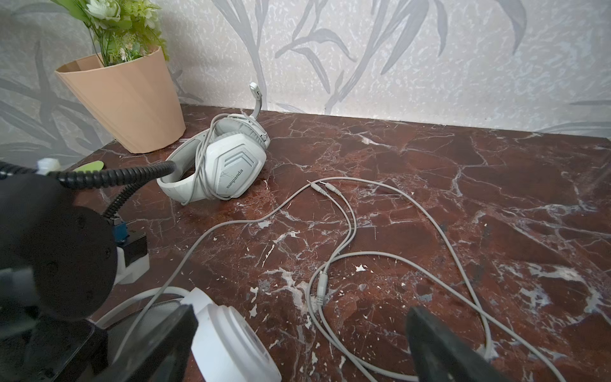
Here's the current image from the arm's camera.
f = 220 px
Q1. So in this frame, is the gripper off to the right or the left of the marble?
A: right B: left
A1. B

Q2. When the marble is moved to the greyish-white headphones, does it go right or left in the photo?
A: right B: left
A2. B

